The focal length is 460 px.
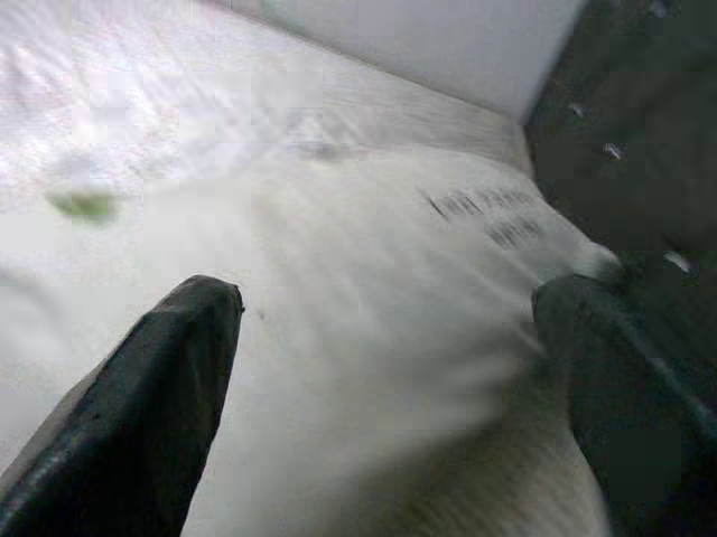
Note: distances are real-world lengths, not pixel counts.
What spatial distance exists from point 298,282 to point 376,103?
867 millimetres

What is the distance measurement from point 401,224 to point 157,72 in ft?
2.333

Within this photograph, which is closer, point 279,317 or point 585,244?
point 279,317

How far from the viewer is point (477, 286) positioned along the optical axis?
13.57 inches

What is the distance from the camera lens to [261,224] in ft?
1.026

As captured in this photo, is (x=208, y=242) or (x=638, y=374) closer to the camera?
(x=638, y=374)

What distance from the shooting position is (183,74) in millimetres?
877

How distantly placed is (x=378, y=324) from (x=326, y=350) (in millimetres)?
44

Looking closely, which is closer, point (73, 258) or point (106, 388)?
point (106, 388)

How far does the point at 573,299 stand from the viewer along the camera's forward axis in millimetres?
88

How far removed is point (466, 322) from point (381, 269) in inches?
2.85

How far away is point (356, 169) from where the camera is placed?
1.373 feet

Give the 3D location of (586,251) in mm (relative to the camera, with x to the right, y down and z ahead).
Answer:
(244, -14, 485)

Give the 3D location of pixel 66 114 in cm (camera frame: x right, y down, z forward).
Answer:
(-41.8, -21.5, 65.3)

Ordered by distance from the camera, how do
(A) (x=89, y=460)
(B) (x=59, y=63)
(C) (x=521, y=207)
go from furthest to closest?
(B) (x=59, y=63), (C) (x=521, y=207), (A) (x=89, y=460)

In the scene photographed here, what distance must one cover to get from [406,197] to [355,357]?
183 mm

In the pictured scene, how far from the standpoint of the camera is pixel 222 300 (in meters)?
0.090

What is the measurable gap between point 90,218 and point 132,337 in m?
0.274

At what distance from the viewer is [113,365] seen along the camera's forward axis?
0.064 metres

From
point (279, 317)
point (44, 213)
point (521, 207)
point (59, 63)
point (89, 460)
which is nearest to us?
point (89, 460)

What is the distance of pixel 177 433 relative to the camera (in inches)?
2.70

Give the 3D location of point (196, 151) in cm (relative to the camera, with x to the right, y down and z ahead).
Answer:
(-24.0, -16.8, 67.5)

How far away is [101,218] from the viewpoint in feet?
0.989
